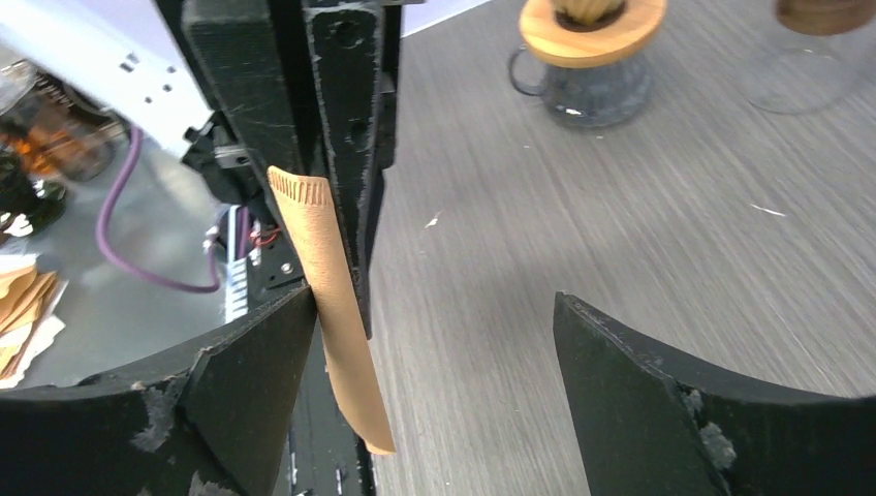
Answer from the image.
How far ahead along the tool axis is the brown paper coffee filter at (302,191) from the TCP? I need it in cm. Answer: 2.3 cm
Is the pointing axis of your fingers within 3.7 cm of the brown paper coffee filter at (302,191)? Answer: no
